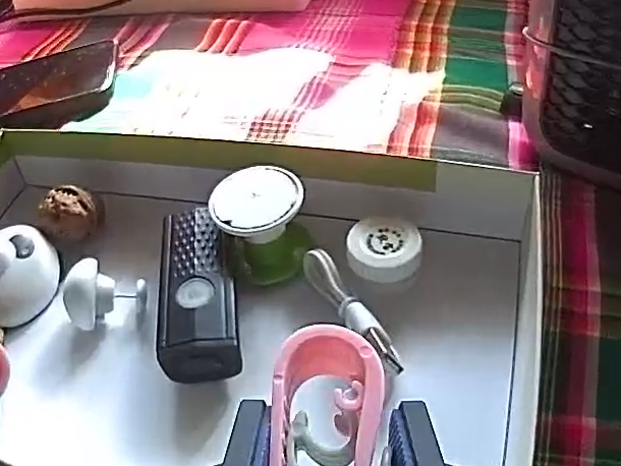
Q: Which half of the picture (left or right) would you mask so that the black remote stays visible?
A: right
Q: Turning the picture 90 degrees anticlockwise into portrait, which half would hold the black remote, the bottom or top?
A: bottom
